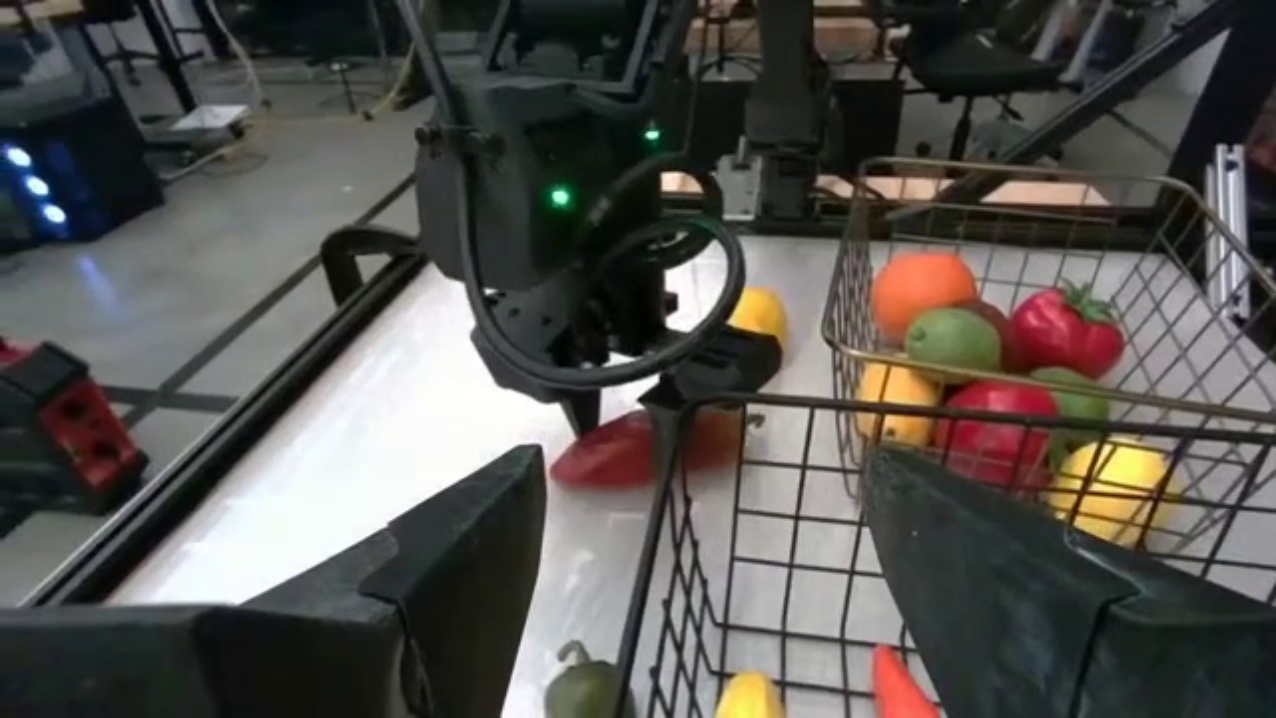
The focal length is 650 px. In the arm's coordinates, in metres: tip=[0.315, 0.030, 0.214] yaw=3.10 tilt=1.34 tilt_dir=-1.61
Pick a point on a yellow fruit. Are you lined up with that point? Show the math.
Yellow fruit: pixel (750, 685)
Where the gripper would land if it went straight down: below the picture
Error right in the picture ~ 0.030 m
Error up in the picture ~ 0.068 m
Picture right, in the arm's axes = (cos(yaw), sin(yaw)) = (cos(3.10), sin(3.10)) = (-0.999, 0.042)
Picture up, in the arm's axes = (-sin(yaw), cos(yaw)) = (-0.042, -0.999)
Move = error right * picture right + error up * picture up = 0.030 * (-0.999, 0.042) + 0.068 * (-0.042, -0.999) = (-0.033, -0.067) m
New position = tip + move = (0.315, 0.030) + (-0.033, -0.067) = (0.282, -0.037) m
Distance to move = sqrt((-0.033)**2 + (-0.067)**2) = 0.075 m
Lined up (within 0.02 m)? 0.075 >= 0.02, so no
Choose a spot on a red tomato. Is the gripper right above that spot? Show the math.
Red tomato: pixel (1065, 322)
Where the gripper would land if it went straight down: below the picture
Error right in the picture ~ 0.268 m
Error up in the picture ~ 0.290 m
Picture right, in the arm's axes = (cos(yaw), sin(yaw)) = (cos(3.10), sin(3.10)) = (-0.999, 0.042)
Picture up, in the arm's axes = (-sin(yaw), cos(yaw)) = (-0.042, -0.999)
Move = error right * picture right + error up * picture up = 0.268 * (-0.999, 0.042) + 0.290 * (-0.042, -0.999) = (-0.280, -0.278) m
New position = tip + move = (0.315, 0.030) + (-0.280, -0.278) = (0.035, -0.248) m
Distance to move = sqrt((-0.280)**2 + (-0.278)**2) = 0.395 m
Lined up (within 0.02 m)? 0.395 >= 0.02, so no
